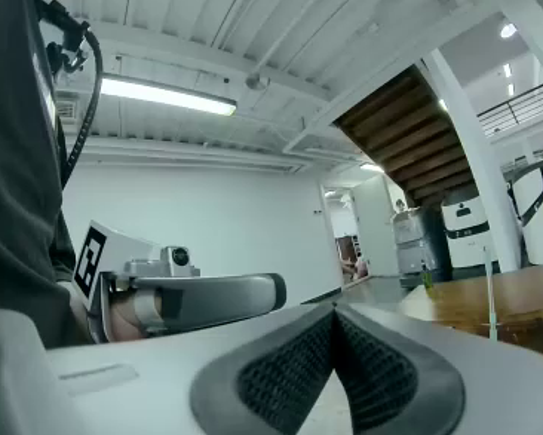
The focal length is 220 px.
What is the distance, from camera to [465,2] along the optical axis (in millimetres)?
801

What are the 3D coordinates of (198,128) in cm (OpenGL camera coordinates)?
(-98.6, 111.5, -282.1)

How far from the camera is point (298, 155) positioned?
3181 mm

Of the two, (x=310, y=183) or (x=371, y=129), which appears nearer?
(x=371, y=129)

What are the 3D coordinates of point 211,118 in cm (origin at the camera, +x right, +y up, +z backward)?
(-77.6, 118.5, -264.6)

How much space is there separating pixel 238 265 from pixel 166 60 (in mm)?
2439

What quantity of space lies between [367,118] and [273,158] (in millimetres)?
1429

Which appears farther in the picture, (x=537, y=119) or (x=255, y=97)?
(x=537, y=119)

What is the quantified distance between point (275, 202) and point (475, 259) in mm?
2866

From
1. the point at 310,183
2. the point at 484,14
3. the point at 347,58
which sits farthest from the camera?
the point at 310,183

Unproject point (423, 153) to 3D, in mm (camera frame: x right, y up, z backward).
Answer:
(2046, 866, -2488)

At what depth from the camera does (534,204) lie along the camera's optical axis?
947mm

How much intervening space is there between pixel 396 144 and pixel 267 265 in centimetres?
253.8

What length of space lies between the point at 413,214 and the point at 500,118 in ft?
17.781

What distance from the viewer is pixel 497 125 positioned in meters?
3.877

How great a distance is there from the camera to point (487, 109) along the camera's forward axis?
402.1 centimetres

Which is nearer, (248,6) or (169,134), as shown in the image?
(248,6)

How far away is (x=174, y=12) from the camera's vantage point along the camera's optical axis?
126.8cm

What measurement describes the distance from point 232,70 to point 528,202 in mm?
2694

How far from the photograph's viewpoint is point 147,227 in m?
2.690

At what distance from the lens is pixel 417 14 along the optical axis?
1172 millimetres

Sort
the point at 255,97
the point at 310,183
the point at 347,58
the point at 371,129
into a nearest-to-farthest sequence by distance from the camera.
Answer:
the point at 347,58, the point at 255,97, the point at 371,129, the point at 310,183

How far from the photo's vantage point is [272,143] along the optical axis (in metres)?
3.383
